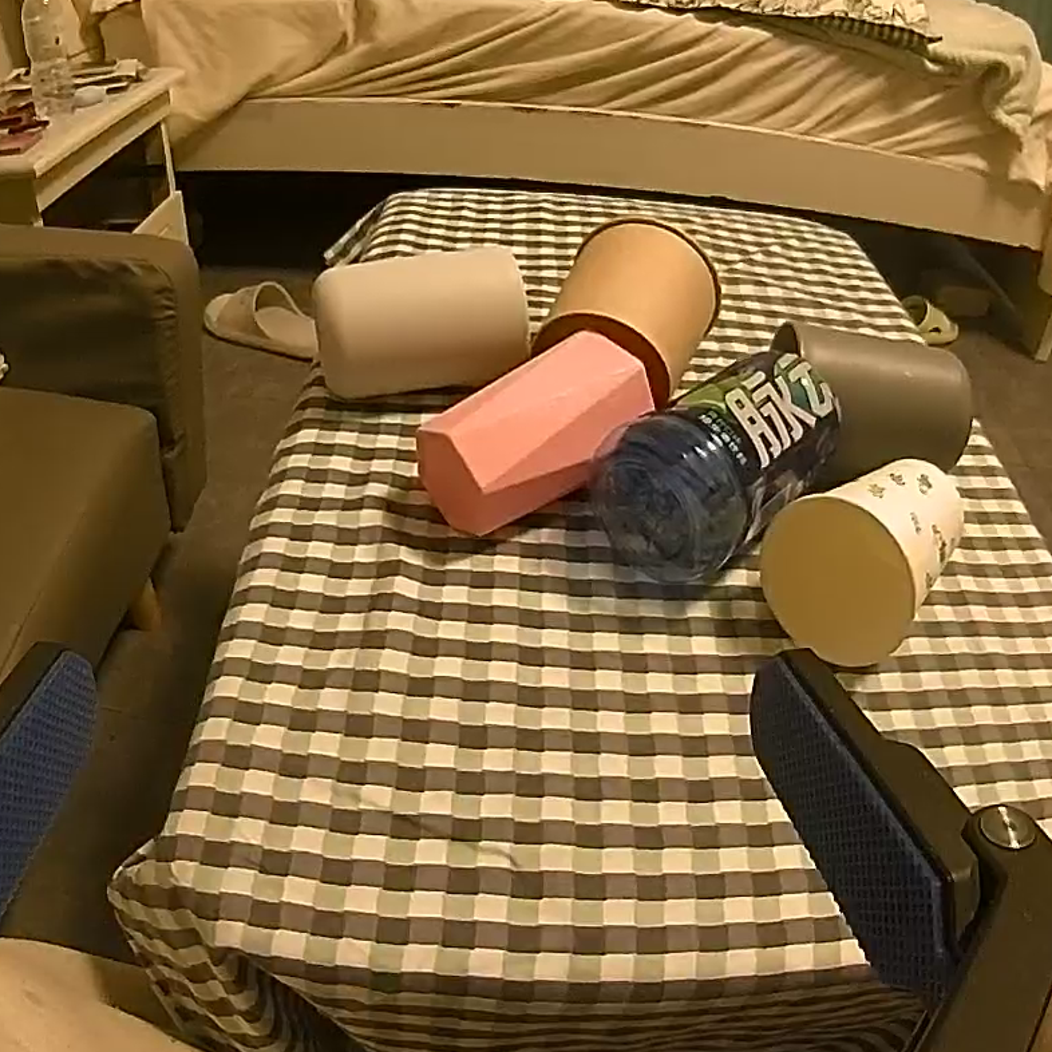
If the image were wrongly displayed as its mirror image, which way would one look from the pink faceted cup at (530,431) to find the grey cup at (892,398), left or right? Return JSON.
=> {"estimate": "left"}
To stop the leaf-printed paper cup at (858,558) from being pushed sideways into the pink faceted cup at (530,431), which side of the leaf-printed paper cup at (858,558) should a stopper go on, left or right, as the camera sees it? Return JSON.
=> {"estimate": "left"}
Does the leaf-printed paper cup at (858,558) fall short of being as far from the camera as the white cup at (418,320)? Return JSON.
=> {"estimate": "yes"}
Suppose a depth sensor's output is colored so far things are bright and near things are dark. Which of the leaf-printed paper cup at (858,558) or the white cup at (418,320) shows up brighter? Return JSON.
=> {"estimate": "the white cup"}
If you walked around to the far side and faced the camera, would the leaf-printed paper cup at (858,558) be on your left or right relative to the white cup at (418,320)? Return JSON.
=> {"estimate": "left"}
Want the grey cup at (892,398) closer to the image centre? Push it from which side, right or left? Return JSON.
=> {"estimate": "right"}
